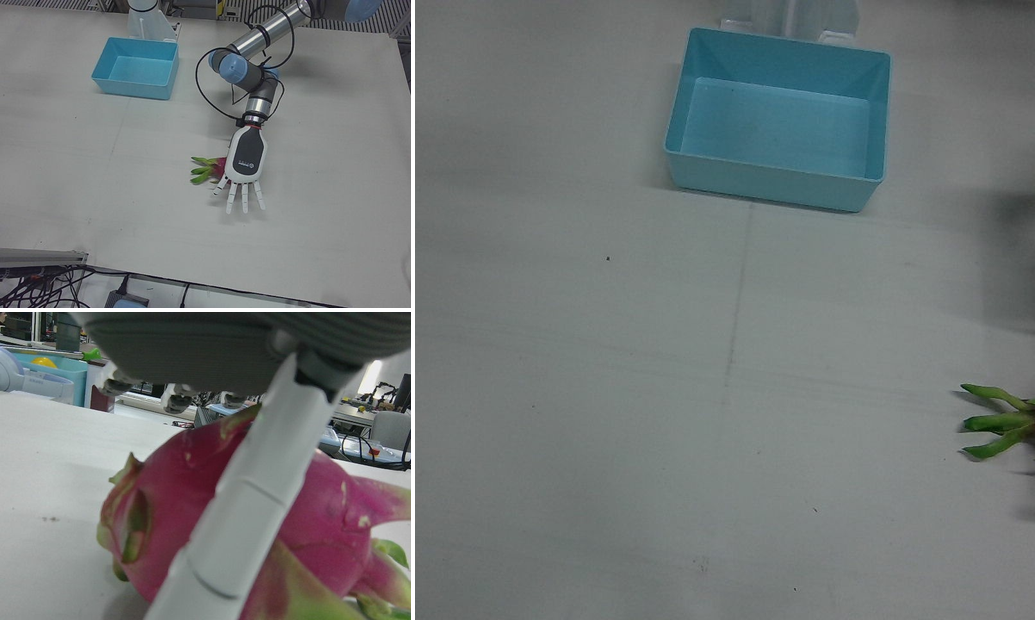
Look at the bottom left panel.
Which one is farther, camera-wise: the spot at (x=45, y=513) or the spot at (x=338, y=563)?
=> The spot at (x=45, y=513)
Which one is farther, camera-wise: the fruit seen at (x=321, y=531) or the spot at (x=320, y=414)?
=> The fruit seen at (x=321, y=531)
Which one is farther, camera-wise: the spot at (x=83, y=322) or the spot at (x=19, y=571)?
=> The spot at (x=19, y=571)
Which one is farther, camera-wise: the spot at (x=164, y=590) or the spot at (x=59, y=480)?
=> The spot at (x=59, y=480)
The spot at (x=83, y=322) to the fruit seen at (x=321, y=531), how far (mm)?
=> 102 mm
Measure how far the spot at (x=164, y=590) and the spot at (x=338, y=563) are from each other. [mm]
=> 73 mm
